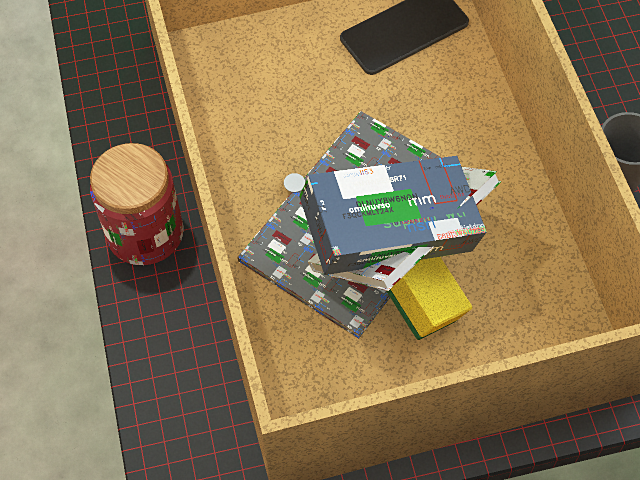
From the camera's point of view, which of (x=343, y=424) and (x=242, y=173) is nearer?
(x=343, y=424)

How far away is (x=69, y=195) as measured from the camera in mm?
2341

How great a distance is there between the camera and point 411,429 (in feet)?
3.742

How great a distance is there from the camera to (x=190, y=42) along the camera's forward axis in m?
1.461

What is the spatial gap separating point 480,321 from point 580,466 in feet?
2.915

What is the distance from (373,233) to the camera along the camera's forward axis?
116.6 centimetres

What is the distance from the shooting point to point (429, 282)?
123.9 cm

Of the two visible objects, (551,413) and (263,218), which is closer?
(551,413)

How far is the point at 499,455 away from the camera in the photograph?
3.965 ft

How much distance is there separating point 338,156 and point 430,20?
226mm

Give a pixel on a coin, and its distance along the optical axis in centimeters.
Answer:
(294, 182), 134.7 centimeters

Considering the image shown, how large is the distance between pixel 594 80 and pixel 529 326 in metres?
0.337

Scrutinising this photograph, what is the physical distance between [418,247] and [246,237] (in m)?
0.231

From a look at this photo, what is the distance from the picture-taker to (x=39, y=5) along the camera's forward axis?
8.434 feet

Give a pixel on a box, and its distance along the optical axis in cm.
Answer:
(390,213), 118.2 cm

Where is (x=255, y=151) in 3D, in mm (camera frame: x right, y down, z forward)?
(-74, -102, 1384)

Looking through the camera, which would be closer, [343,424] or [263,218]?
[343,424]

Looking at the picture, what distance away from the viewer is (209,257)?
132.2cm

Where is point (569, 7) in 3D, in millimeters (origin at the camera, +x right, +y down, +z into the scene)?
(307, -286, 1483)
